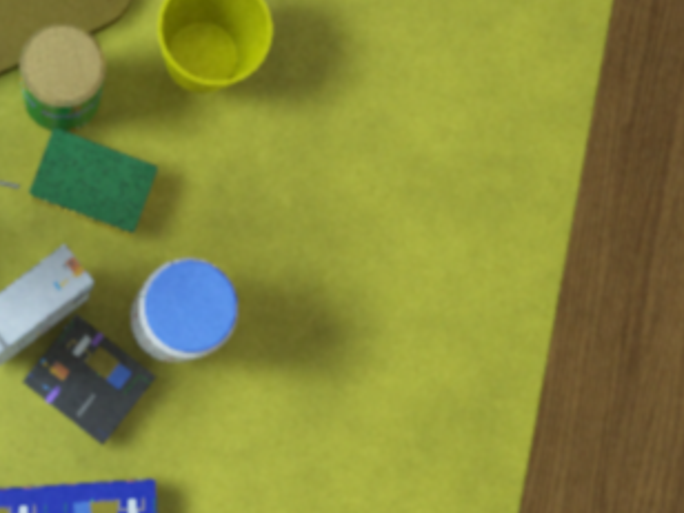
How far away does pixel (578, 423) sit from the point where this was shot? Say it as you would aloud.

Two hundred five centimetres

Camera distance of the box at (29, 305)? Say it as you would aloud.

One hundred thirteen centimetres

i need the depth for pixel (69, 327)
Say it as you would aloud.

One hundred twenty-seven centimetres

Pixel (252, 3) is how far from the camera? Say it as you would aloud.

One hundred twenty-seven centimetres

